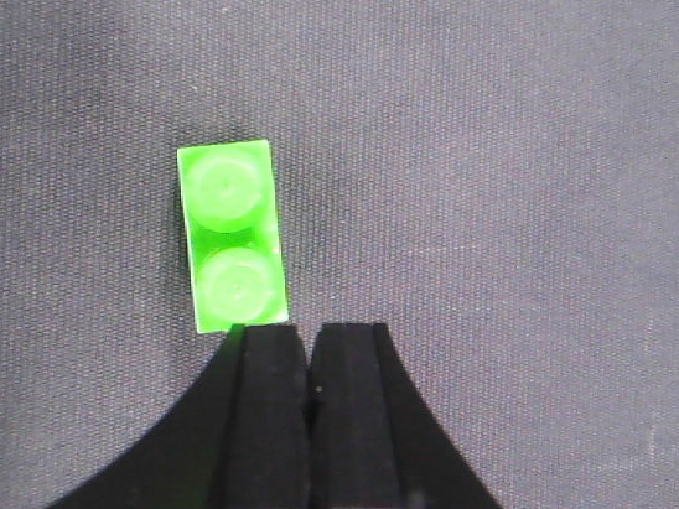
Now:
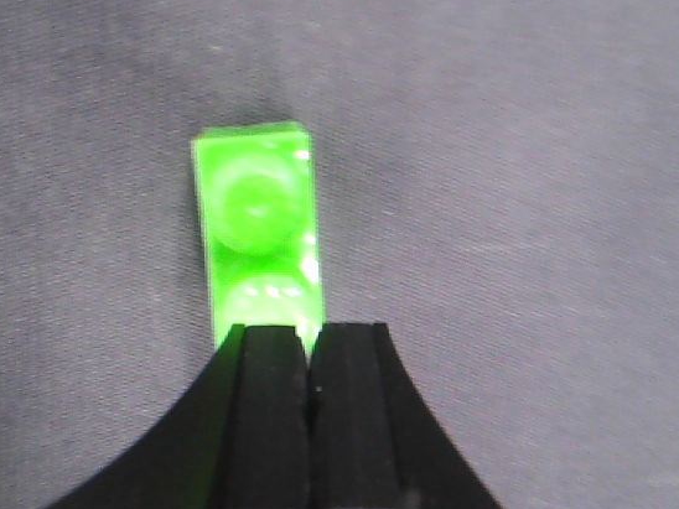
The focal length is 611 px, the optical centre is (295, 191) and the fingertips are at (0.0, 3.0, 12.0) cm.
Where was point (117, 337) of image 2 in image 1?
[106, 341]
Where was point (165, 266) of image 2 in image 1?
[150, 275]
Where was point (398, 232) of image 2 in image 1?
[352, 238]
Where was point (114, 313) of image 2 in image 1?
[104, 319]
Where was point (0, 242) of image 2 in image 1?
[7, 256]
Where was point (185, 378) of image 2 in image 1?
[168, 379]
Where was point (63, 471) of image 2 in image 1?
[55, 475]
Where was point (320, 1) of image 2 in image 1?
[279, 50]
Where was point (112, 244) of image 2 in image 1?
[104, 256]
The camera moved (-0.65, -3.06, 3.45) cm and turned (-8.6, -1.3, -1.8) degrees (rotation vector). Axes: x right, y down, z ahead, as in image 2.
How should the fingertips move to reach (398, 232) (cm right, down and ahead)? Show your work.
Same point in image 1: (352, 238)
Lens distortion: small
Corrected for the turn = (352, 238) rotated by (8.6, 1.3, 1.8) degrees = (366, 148)
Parallax in y = 148 - 232 = -84 px
Pixels from centre = 148 - 191 = -43 px
Depth = (focal length * move down - pixels from centre * move ahead) / parallax = (611 * (-3.06) - (-43) * 3.45) / (-84) = (-1869.66 - (-148.35)) / (-84) = -1721.31 / (-84) = 20.5 cm
Right of the camera = (x - centre x) * depth / focal length = (398 - 295) * 20.5 / 611 = 3.5 cm
Down from the camera = (y - centre y) * depth / focal length = (232 - 191) * 20.5 / 611 = 1.4 cm
From the fingertips = (right, down, depth) - fingertips = (3.5, 1.4, 20.5) - (0.0, 3.0, 12.0) = (3.5, -1.6, 8.5) cm
Between the fingers? no
